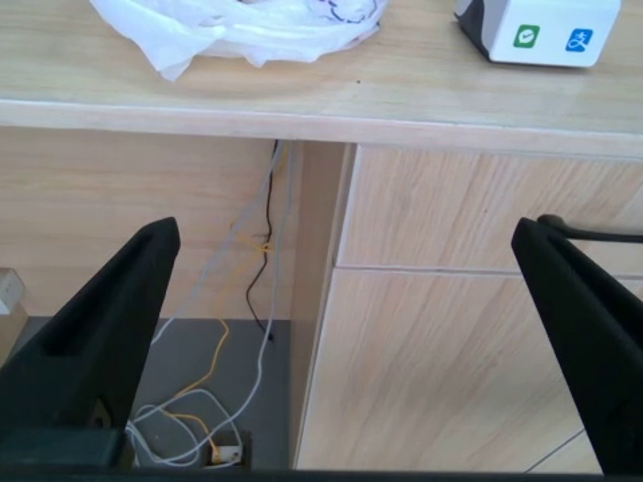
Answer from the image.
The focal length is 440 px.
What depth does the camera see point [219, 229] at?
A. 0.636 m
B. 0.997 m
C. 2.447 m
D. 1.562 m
B. 0.997 m
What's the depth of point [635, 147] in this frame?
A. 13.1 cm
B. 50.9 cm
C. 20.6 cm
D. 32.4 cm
D. 32.4 cm
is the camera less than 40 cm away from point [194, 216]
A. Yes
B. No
B. No
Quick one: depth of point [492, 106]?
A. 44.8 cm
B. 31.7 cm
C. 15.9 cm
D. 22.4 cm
B. 31.7 cm
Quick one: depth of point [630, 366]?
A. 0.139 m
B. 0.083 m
B. 0.083 m
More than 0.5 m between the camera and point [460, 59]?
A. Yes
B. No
B. No
